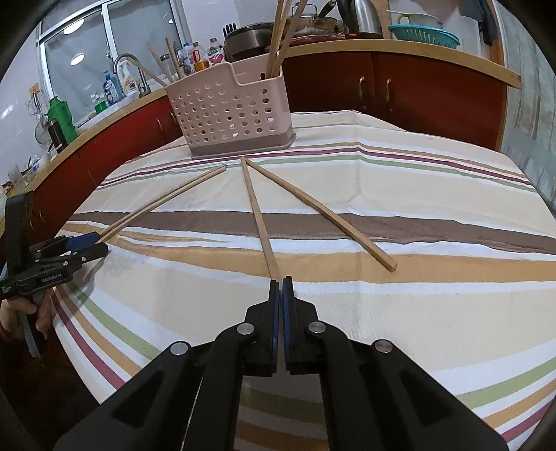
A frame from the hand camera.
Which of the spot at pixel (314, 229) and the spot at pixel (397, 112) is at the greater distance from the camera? spot at pixel (397, 112)
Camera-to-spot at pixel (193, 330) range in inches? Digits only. 5.0
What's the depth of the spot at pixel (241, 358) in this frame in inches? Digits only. 2.7
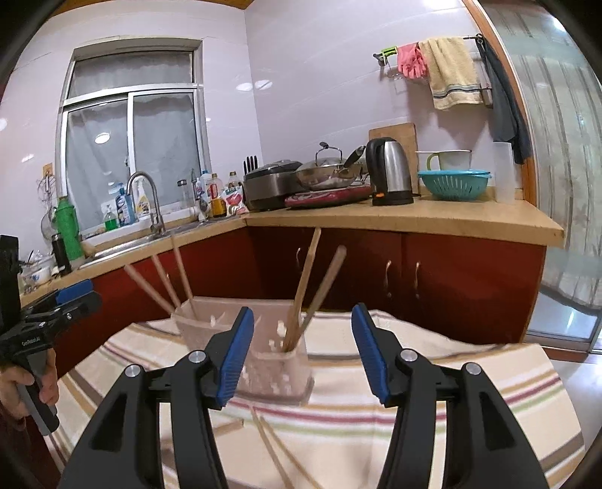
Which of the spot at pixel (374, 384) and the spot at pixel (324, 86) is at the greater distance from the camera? spot at pixel (324, 86)
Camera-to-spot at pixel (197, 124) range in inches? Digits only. 55.5
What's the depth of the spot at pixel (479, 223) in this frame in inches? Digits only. 14.8
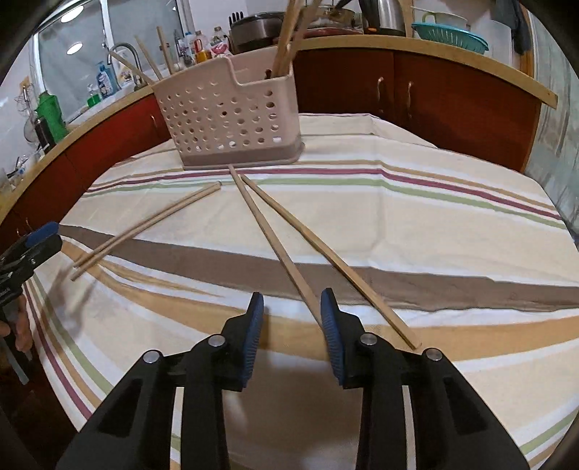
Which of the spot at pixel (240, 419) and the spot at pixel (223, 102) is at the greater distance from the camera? spot at pixel (223, 102)
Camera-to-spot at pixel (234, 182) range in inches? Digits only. 9.7
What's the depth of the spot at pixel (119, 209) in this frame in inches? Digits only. 10.5
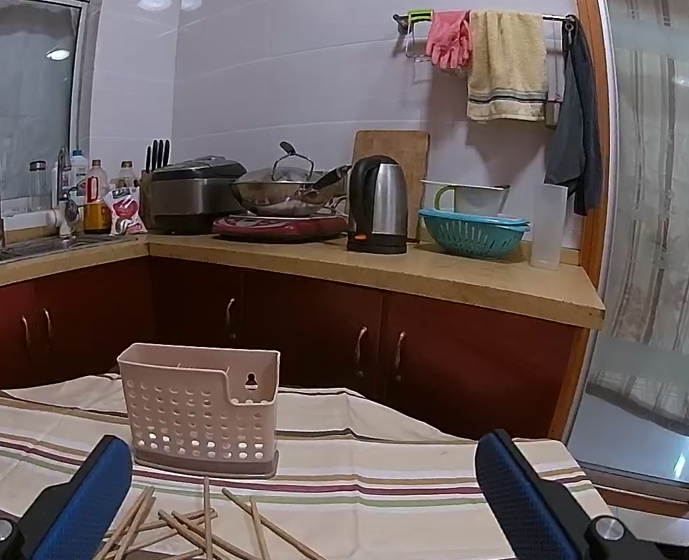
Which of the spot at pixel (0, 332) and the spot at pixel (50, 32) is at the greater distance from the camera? spot at pixel (50, 32)
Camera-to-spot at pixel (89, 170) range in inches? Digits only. 51.8
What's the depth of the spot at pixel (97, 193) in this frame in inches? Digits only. 51.3
